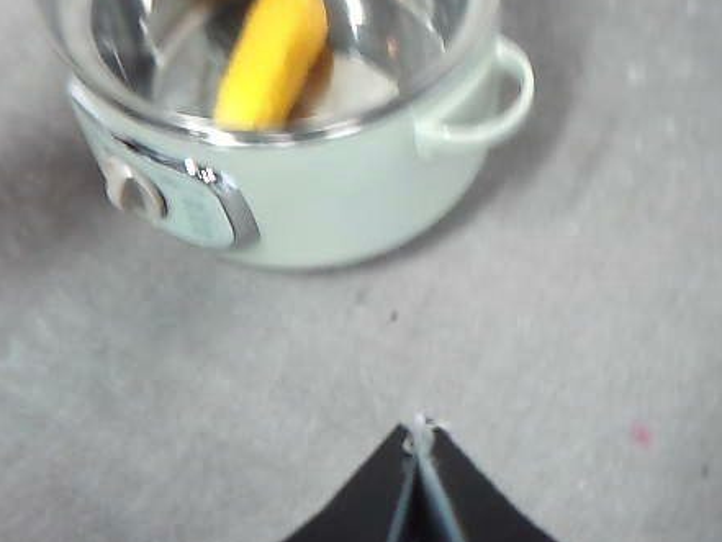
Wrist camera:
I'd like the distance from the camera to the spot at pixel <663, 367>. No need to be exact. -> 42 centimetres
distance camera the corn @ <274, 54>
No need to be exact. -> 44 centimetres
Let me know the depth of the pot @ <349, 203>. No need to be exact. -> 39 centimetres
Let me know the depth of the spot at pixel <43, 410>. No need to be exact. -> 44 centimetres
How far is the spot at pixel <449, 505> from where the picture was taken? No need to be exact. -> 10 centimetres
